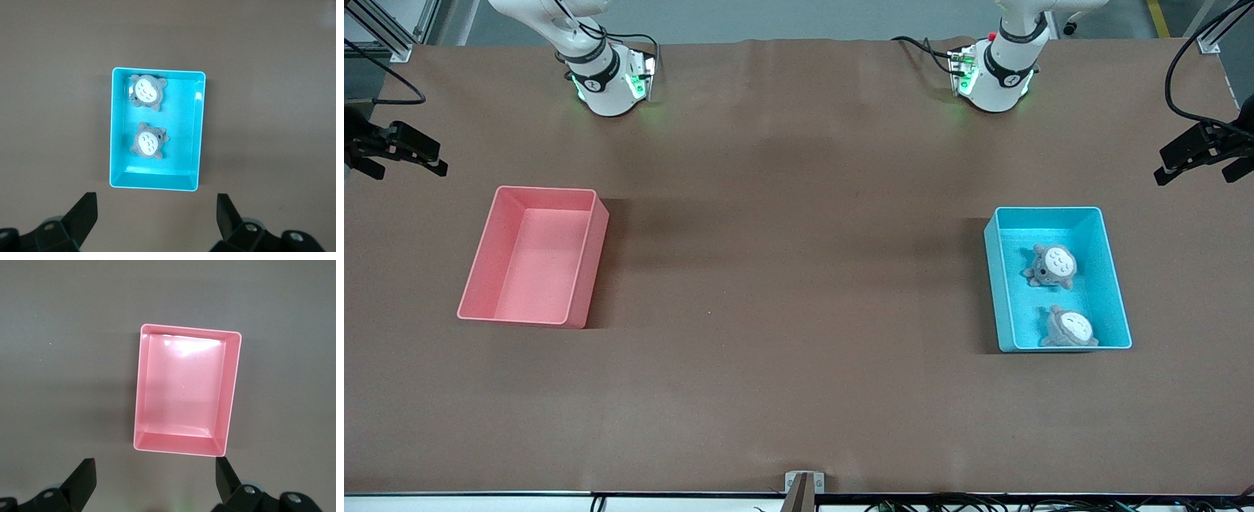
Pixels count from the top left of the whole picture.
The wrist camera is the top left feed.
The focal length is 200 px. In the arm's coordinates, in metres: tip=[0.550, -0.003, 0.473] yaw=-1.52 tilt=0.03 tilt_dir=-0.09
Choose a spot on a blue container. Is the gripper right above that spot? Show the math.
Blue container: at (199, 131)
Spot straight below the gripper: (166, 138)
Offset right in the image ~ 0.093 m
Offset up in the image ~ 0.027 m
Image right, in the arm's axes = (cos(yaw), sin(yaw)) = (cos(-1.52), sin(-1.52)) = (0.051, -0.999)
Image up, in the arm's axes = (-sin(yaw), cos(yaw)) = (0.999, 0.051)
Move = offset right * image right + offset up * image up = 0.093 * (0.051, -0.999) + 0.027 * (0.999, 0.051) = (0.032, -0.092) m
Goal = tip + move = (0.550, -0.003) + (0.032, -0.092) = (0.582, -0.095) m
Length of the move = sqrt(0.032**2 + (-0.092)**2) = 0.097 m
Lined up (within 0.02 m)? 0.097 >= 0.02, so no
